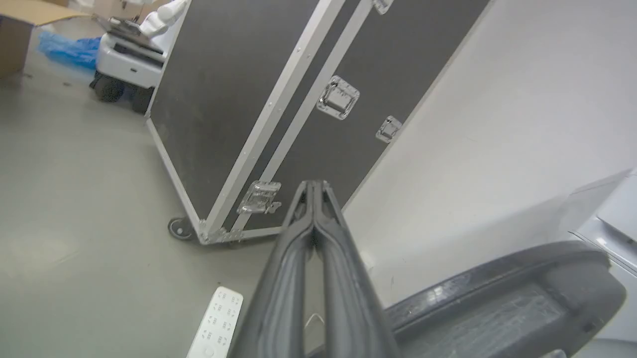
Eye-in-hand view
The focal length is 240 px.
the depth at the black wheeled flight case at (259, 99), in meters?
0.709
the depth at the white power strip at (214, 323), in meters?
0.721
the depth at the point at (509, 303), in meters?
0.137
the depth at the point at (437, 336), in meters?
0.128
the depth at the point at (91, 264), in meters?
0.709
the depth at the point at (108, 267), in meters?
0.730
